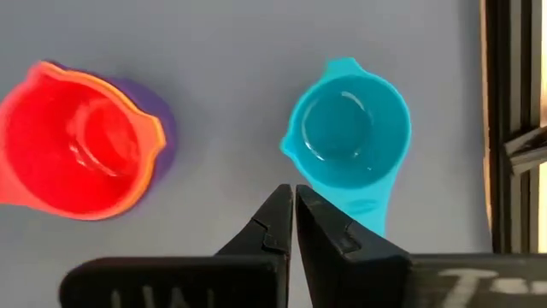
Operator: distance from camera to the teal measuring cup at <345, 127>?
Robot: 20.0 cm.
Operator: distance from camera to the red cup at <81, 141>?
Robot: 17.9 cm.
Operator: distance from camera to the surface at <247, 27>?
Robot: 18.9 cm.
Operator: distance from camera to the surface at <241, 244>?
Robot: 6.3 cm.
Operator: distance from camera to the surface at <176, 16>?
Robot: 18.8 cm.
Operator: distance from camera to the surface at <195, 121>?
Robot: 20.3 cm.
